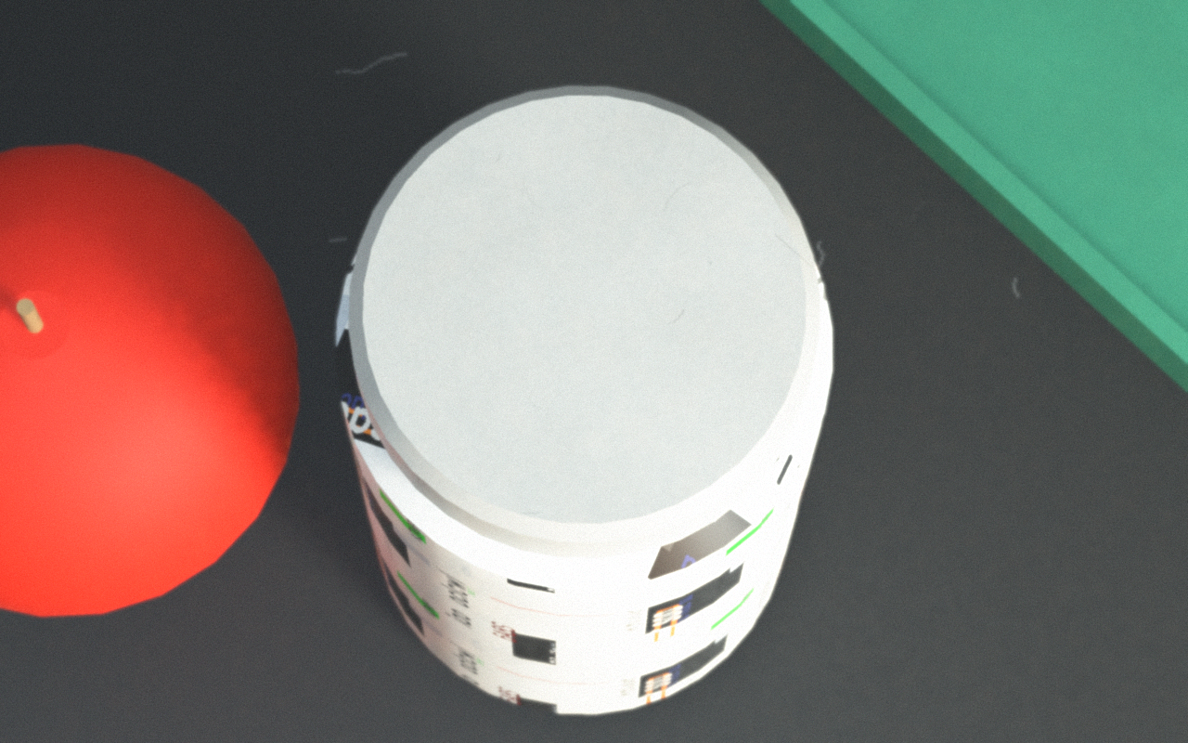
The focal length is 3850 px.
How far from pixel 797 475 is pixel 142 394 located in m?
0.105

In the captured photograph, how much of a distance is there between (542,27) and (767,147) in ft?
0.142

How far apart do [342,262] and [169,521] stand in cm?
7.8

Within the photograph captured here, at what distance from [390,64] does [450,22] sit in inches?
0.49

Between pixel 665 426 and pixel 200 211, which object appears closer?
pixel 665 426

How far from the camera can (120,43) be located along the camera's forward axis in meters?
0.651

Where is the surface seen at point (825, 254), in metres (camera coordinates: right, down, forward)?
(0.039, -0.020, 0.643)

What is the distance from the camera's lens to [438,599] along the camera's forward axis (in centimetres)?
56.2

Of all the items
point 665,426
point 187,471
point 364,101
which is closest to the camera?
point 665,426

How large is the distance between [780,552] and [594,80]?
10.5 cm

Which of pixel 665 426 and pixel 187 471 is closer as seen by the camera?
pixel 665 426

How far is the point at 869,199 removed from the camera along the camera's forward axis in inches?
25.41

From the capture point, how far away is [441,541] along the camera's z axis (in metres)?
0.517

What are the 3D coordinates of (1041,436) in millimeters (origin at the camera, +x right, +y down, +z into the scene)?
(74, 11, 636)

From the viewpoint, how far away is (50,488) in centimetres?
57.0

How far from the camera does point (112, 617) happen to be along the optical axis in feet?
2.058

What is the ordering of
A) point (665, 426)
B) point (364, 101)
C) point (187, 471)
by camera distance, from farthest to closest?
point (364, 101) > point (187, 471) > point (665, 426)

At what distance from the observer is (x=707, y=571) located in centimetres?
52.8

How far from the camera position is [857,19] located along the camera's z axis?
65.0 cm

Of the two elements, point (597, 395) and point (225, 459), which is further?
point (225, 459)

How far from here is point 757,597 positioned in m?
0.594

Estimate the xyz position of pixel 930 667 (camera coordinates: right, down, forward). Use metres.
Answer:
(0.055, 0.048, 0.626)

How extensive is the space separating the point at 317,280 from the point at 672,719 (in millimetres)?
94
